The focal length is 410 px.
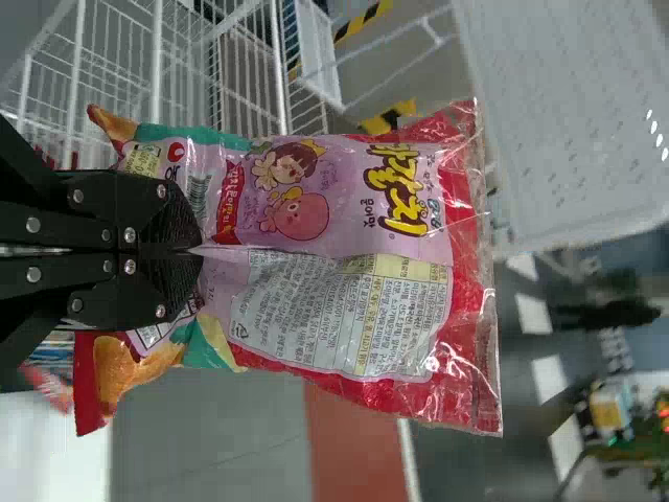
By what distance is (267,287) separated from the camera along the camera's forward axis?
6.76 inches

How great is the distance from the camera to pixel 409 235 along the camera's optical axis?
0.554 ft

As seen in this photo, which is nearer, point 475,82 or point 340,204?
point 340,204

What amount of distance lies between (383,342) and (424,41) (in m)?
1.981

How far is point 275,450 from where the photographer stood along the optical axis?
1747mm

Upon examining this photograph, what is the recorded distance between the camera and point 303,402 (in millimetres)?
1930

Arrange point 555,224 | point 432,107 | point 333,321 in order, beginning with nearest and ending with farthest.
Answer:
point 333,321 < point 555,224 < point 432,107

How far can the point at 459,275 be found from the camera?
6.93 inches

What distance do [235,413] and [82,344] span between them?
5.385ft

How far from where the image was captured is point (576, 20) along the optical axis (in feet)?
1.589

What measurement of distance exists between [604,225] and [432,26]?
5.640 feet

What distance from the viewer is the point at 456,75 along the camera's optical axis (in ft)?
5.645

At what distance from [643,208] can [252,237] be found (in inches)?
16.35

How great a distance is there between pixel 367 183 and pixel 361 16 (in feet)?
7.425

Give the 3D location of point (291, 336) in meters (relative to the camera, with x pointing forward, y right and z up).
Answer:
(0.168, -0.020, -0.036)

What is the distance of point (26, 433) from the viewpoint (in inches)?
35.35

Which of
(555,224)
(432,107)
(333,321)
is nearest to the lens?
(333,321)

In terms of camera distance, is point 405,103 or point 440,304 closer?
point 440,304

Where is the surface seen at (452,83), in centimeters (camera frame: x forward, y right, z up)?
(173.0, 47.6, 69.9)

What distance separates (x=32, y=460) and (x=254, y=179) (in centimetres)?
107.5

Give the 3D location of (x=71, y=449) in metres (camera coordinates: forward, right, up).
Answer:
(0.966, -0.633, -0.476)

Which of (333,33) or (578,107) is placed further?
(333,33)

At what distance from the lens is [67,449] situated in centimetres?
95.6
